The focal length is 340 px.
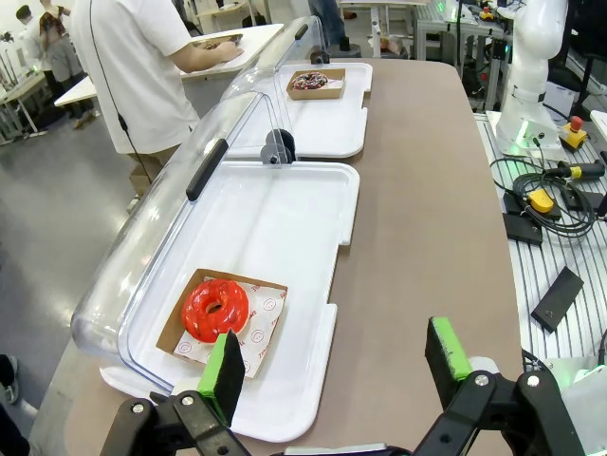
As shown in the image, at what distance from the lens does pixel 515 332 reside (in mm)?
381

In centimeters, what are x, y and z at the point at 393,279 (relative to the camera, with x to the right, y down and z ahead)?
(12.5, 6.6, 46.5)

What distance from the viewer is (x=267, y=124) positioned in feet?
2.362

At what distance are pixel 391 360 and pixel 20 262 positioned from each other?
103.14 inches

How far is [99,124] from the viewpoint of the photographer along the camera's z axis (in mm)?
3122

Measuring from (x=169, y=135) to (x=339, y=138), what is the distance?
63.4 cm

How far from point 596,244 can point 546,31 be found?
0.509 meters

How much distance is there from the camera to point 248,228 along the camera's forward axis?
1.825 ft

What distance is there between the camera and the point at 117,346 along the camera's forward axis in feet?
0.856

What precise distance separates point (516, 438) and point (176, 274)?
508 mm

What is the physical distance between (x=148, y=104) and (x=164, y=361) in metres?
0.809

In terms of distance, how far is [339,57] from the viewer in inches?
87.32

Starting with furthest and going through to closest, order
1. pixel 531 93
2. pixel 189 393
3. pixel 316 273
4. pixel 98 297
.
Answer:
pixel 531 93 > pixel 316 273 > pixel 98 297 > pixel 189 393

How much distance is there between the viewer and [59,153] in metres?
2.873

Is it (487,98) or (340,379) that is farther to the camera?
(487,98)

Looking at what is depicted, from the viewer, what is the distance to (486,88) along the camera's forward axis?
224.9 cm

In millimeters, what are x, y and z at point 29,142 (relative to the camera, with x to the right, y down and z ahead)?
(-3548, -1161, 3350)

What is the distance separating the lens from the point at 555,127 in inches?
30.65

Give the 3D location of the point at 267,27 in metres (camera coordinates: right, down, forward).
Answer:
(-0.171, -0.998, 1.467)

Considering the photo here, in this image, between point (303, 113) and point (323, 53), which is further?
point (323, 53)

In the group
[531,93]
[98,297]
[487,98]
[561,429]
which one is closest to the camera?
[561,429]

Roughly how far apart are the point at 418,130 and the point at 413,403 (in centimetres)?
55.2
